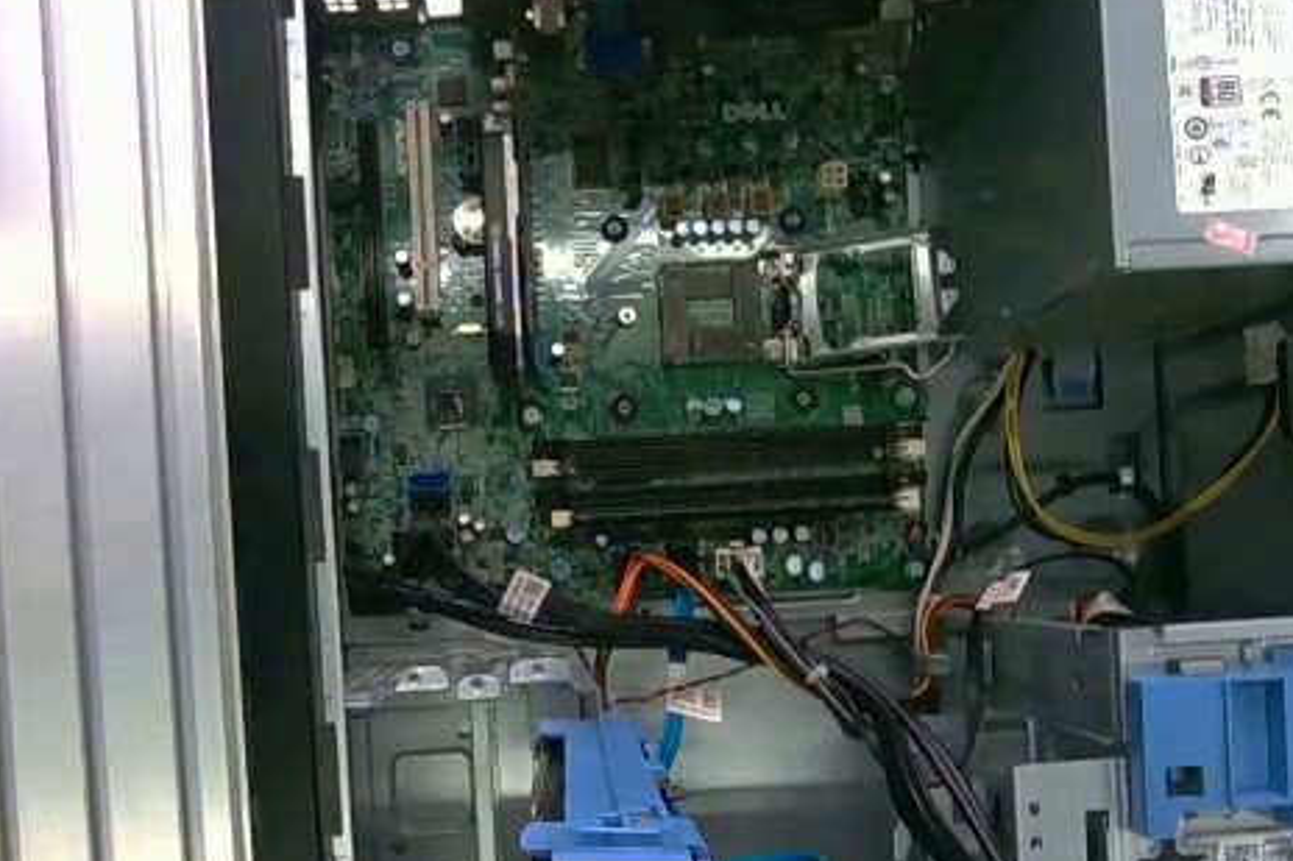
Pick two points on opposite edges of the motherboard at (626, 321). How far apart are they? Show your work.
Real size ≈ 20.8 cm
Edges: (626, 48), (626, 550)
Size in pixels = 550 - 48 = 502 px
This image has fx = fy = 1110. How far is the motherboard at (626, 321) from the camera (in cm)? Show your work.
Distance from the camera = focal length * real size / size in pixels = 1110 * 20.8 / 502 = 46.0 cm
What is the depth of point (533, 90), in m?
0.46
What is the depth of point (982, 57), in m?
0.41
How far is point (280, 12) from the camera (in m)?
0.30
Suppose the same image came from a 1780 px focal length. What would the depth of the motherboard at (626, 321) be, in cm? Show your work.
Distance from the camera = focal length * real size / size in pixels = 1780 * 20.8 / 502 = 73.8 cm
